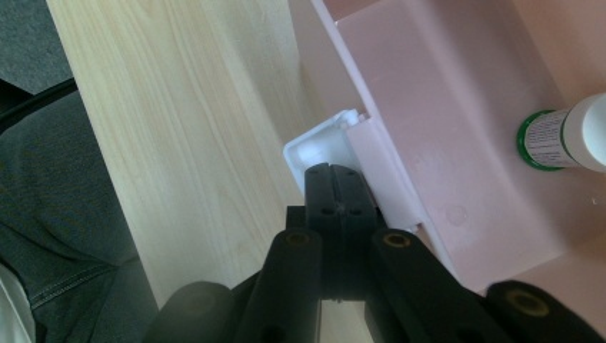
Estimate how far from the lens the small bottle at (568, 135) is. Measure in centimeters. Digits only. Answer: 15.9
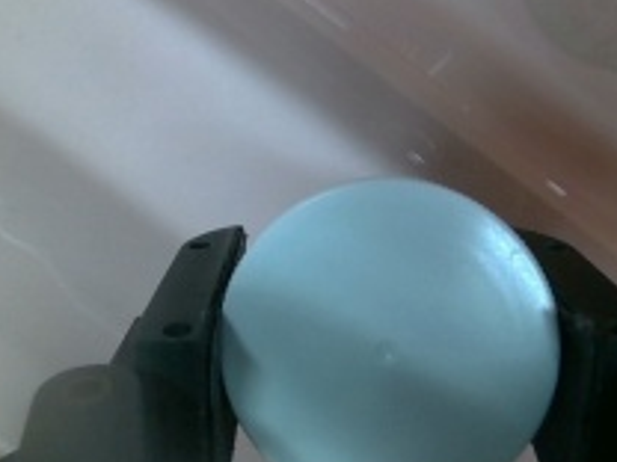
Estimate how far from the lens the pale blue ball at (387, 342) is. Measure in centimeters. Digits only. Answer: 7.7
